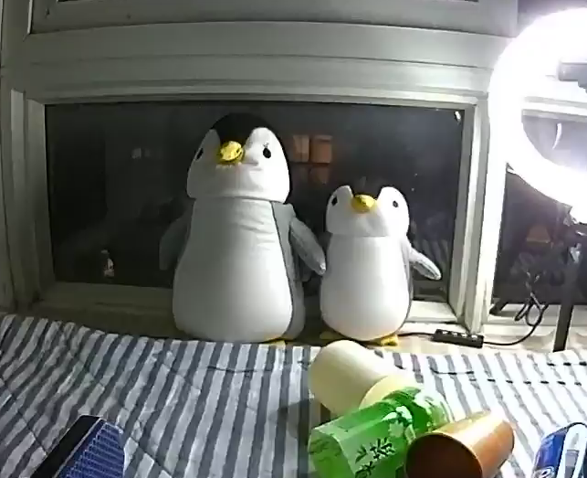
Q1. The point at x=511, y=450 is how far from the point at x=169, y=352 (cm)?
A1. 41.9 cm or so.

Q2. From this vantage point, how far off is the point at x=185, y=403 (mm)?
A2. Close to 580 mm.

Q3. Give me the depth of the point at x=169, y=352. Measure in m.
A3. About 0.679 m from the camera.

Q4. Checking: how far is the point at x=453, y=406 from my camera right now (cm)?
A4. It's roughly 57.7 cm from the lens.

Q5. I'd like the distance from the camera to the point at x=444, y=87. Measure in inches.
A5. Estimated at 28.2 in.

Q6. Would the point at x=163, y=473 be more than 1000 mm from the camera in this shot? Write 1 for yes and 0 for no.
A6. 0

